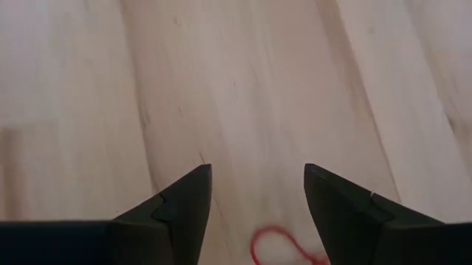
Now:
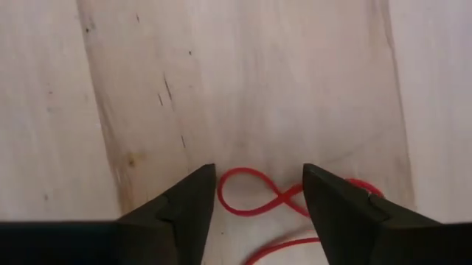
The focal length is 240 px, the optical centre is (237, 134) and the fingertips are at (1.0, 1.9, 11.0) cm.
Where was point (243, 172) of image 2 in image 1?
[269, 232]
